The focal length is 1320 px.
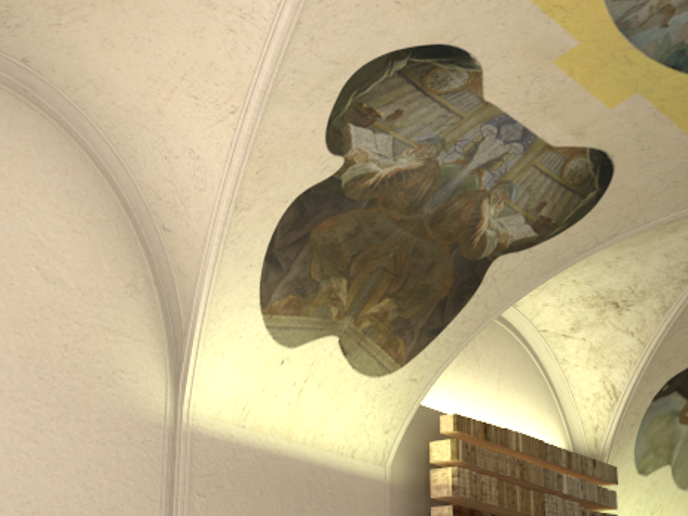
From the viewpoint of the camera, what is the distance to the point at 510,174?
42.0 ft

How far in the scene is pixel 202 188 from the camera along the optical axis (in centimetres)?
1114

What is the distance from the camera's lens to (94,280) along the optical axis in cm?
1103

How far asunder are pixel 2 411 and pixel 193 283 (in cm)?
218

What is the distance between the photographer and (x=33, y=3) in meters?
9.86

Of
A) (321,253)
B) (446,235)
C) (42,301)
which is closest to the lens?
(42,301)

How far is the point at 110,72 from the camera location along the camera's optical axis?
420 inches

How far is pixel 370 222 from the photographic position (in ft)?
40.2

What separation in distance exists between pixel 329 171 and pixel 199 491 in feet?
9.87

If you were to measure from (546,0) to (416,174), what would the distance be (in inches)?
83.0

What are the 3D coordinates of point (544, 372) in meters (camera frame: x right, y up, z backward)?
(2.62, -1.50, -17.40)

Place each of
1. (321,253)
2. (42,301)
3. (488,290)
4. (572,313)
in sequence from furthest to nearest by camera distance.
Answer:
(572,313) → (488,290) → (321,253) → (42,301)

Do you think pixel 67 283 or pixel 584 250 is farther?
pixel 584 250

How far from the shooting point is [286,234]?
11698 millimetres

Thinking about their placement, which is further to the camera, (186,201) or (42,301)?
(186,201)

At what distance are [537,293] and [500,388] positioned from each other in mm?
1257

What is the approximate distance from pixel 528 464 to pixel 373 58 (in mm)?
6219

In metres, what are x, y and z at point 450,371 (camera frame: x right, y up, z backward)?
(1.25, -1.32, -15.47)

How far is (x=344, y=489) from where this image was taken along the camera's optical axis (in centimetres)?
1315

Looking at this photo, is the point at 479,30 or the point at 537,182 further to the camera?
the point at 537,182

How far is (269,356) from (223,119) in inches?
99.1

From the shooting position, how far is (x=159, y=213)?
11.5 metres

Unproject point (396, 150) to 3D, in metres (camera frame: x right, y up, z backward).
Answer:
(0.46, 0.95, -11.79)
